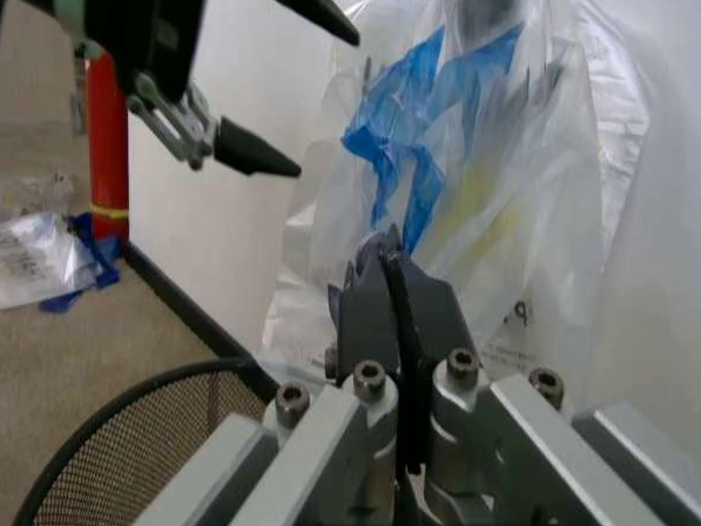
Operator: Tell which is farther away: the spot at pixel 221,38 or the spot at pixel 553,290.
Robot: That would be the spot at pixel 221,38.
Operator: how far apart the spot at pixel 55,409 and the spot at pixel 365,20
A rough figure will do.
Robot: Looks like 636 mm.
Operator: Is the spot at pixel 197,268 further away from the camera than the spot at pixel 167,403?
Robot: yes
